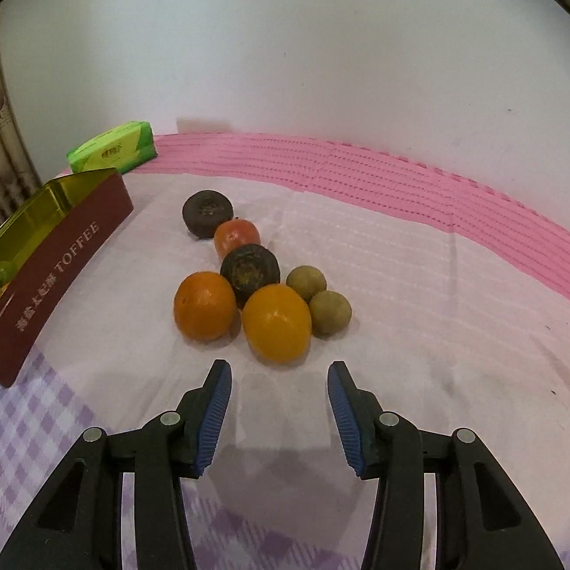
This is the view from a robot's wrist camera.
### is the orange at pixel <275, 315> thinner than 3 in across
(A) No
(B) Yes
(B)

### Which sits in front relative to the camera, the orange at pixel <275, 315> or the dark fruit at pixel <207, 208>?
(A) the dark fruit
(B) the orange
(B)

